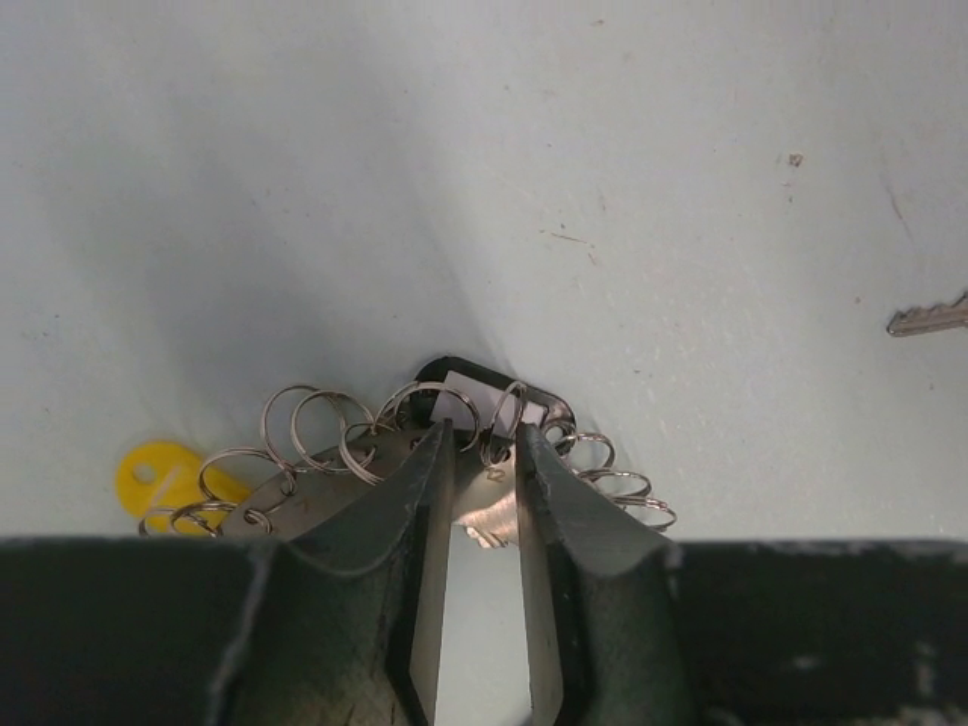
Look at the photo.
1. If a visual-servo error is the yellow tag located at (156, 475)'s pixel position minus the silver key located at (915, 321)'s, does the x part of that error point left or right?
left
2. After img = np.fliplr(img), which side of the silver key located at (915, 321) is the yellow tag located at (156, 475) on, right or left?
right
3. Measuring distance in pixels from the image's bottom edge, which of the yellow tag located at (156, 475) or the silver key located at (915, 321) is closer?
the yellow tag
